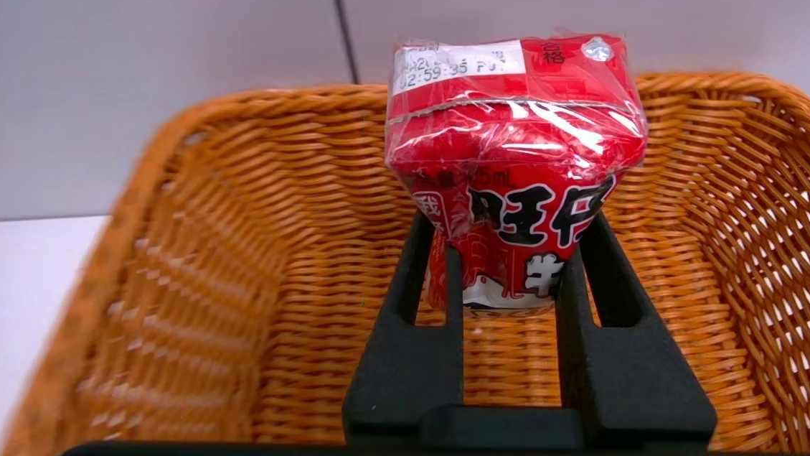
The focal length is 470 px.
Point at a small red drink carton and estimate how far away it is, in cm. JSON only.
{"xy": [510, 176], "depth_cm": 7.7}
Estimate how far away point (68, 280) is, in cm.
26.0
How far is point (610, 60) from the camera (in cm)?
8.5
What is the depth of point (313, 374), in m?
0.218
